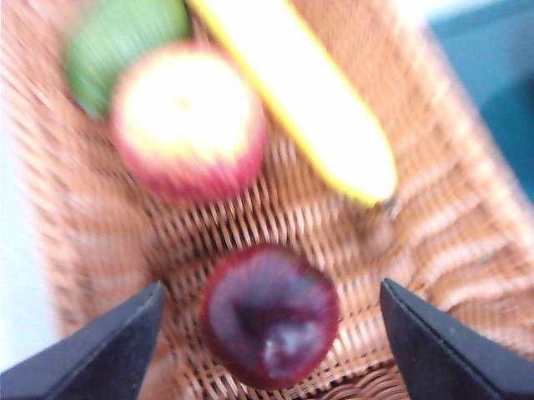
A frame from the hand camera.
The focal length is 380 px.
required lateral move for the red-orange apple near x=189, y=125 = left
distance, fingertips to the glossy dark maroon plum = 2.6 cm
the green fruit height off gripper centerline, wrist view = up: 8.4 cm
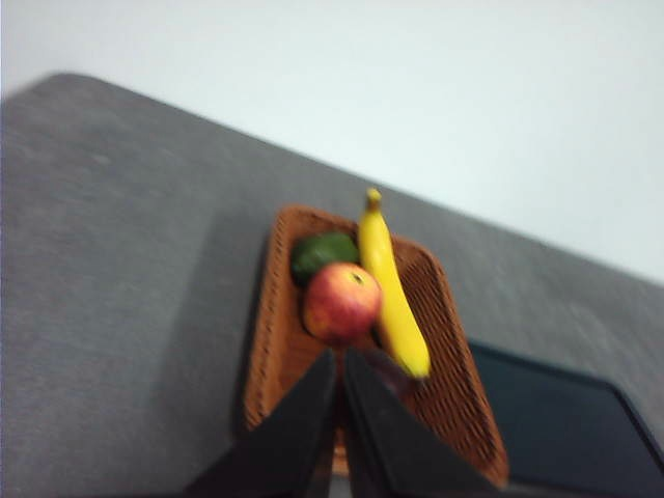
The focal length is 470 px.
required lateral move for the banana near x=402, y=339 = right
distance, fingertips to the brown wicker basket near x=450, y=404 = 30.6 cm
